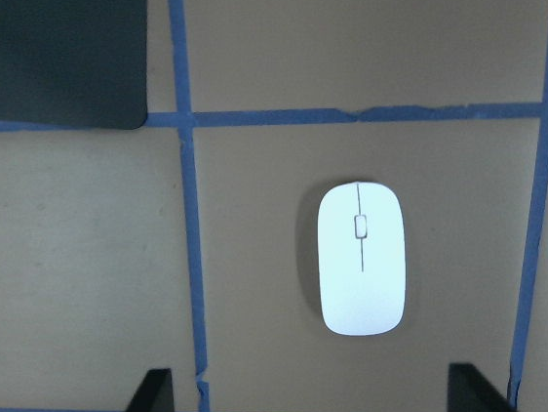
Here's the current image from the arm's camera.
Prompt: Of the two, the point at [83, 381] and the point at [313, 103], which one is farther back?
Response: Probably the point at [83, 381].

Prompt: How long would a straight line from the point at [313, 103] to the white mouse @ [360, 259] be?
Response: About 110 mm.

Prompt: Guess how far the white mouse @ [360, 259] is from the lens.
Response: Somewhere near 309 mm.

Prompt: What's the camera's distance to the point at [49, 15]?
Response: 294 mm, roughly.

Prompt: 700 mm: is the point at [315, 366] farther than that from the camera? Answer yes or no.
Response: No

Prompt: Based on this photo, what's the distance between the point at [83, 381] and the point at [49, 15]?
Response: My estimate is 277 mm.

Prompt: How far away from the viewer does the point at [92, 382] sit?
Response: About 367 mm from the camera.

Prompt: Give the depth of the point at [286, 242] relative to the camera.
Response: About 325 mm from the camera.

